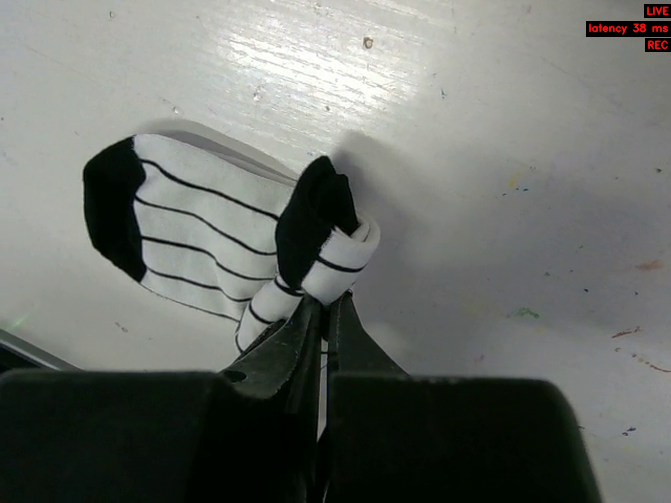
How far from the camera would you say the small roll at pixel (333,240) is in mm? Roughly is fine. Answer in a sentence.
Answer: I'd estimate 123 mm.
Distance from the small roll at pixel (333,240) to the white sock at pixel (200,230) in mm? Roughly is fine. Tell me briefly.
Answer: Roughly 67 mm.
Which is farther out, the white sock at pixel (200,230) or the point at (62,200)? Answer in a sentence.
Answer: It would be the point at (62,200).
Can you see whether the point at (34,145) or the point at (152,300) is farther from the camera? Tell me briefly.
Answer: the point at (152,300)
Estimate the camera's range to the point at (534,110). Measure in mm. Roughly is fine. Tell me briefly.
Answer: Looks like 108 mm.
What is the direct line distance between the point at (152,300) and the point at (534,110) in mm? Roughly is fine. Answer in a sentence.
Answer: I'd say 200 mm.
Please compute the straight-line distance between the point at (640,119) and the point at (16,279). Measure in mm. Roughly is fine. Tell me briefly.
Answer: Close to 328 mm.
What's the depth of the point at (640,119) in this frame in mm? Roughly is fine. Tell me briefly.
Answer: 101 mm, roughly.
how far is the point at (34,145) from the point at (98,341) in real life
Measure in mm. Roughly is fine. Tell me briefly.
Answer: About 140 mm apart.
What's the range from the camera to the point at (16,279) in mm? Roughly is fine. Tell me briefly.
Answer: Approximately 260 mm.
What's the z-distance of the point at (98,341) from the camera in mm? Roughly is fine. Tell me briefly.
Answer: About 269 mm from the camera.
